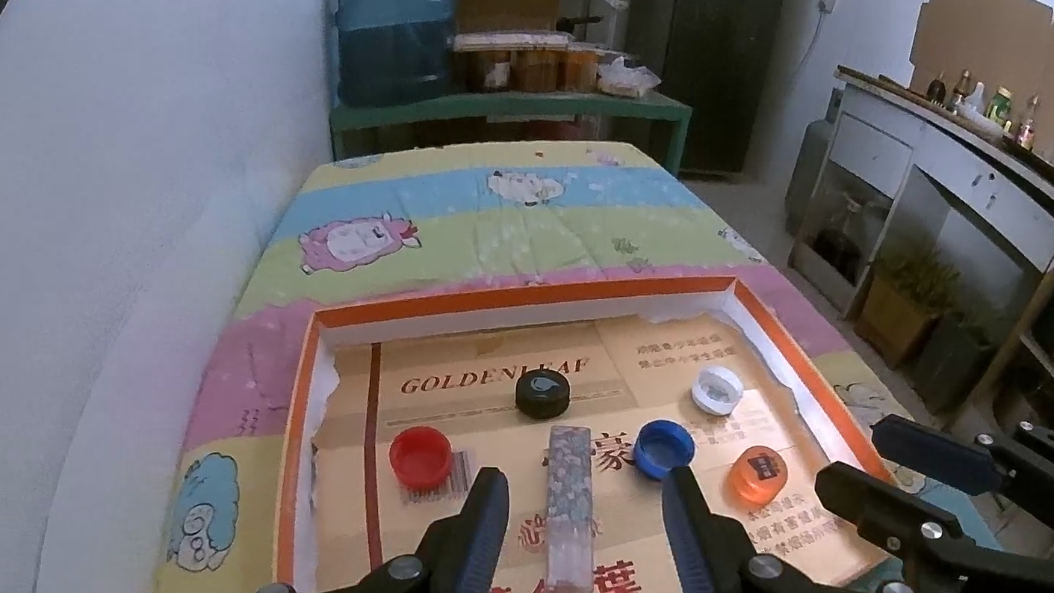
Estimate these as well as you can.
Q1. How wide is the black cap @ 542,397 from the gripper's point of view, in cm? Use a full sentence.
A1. For the black cap @ 542,397, the width is 2.9 cm.

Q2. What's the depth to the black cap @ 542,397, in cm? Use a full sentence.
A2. The range from the camera to the black cap @ 542,397 is 23.9 cm.

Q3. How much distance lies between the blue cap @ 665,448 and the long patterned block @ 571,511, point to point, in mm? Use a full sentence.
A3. The 3D distance between the blue cap @ 665,448 and the long patterned block @ 571,511 comes to 69 mm.

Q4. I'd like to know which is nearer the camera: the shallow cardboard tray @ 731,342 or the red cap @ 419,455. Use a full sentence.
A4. The nearer to the camera, of the shallow cardboard tray @ 731,342 and the red cap @ 419,455, is the red cap.

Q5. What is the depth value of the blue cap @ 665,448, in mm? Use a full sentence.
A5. From where the picture was taken, the blue cap @ 665,448 is about 233 mm away.

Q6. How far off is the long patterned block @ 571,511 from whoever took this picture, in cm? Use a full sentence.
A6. The distance from the camera to the long patterned block @ 571,511 is 18.7 cm.

